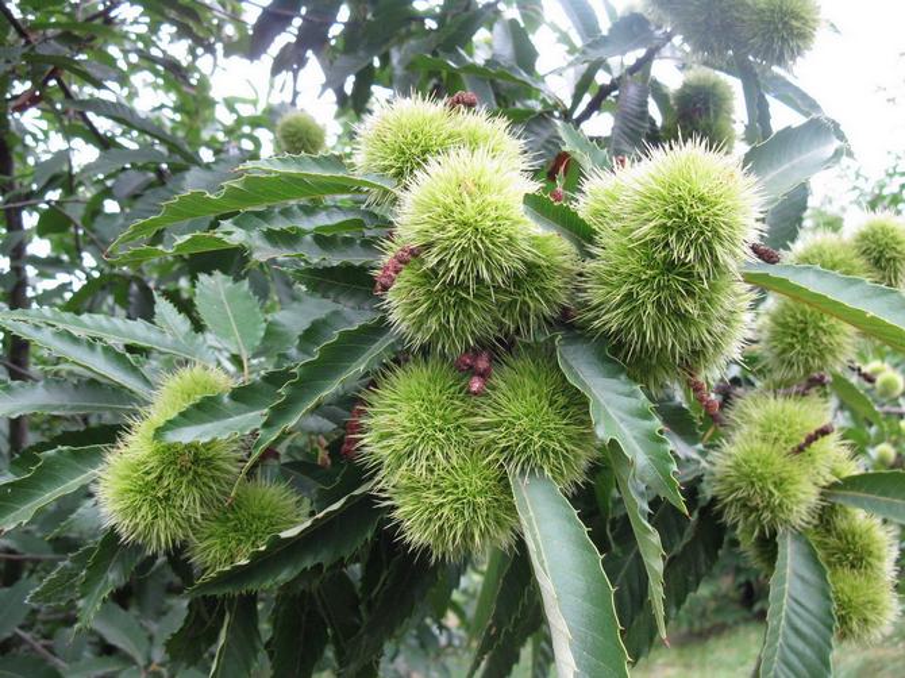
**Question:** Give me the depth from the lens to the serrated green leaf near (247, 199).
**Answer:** 46.5 cm

